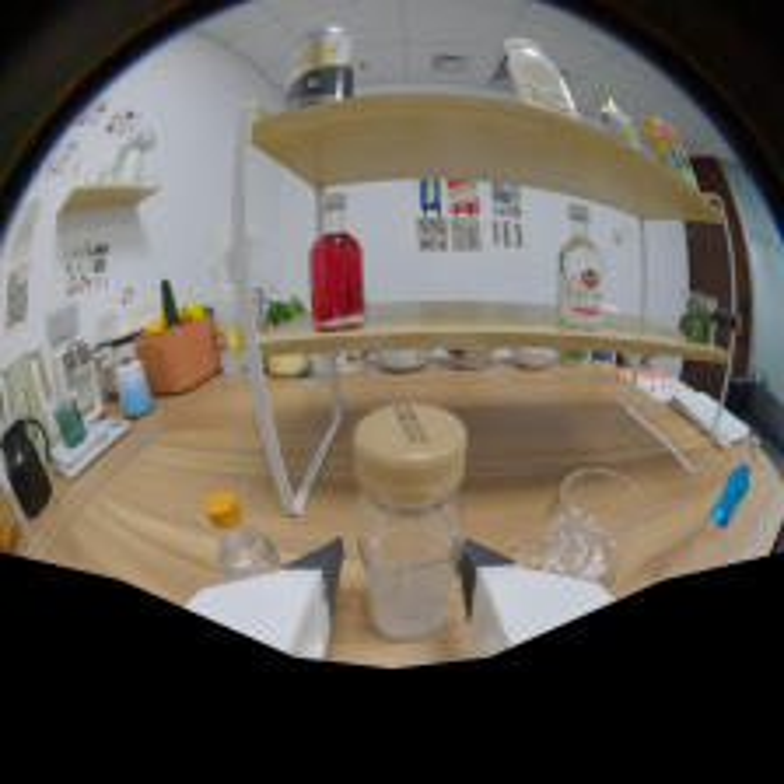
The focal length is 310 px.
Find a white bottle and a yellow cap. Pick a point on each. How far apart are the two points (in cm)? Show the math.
White bottle: at (225, 309), depth ≈ 61.0 cm
Yellow cap: at (407, 456), depth ≈ 8.8 cm
Offset across the image ≈ 44.1 cm
Depth offset = 61.0 - 8.8 = 52.2 cm
Distance = √(offset across the image² + depth offset²) = √(44.1² + 52.2²) = 68.3 cm
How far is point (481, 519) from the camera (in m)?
0.242
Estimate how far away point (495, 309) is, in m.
0.287
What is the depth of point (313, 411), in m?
0.465
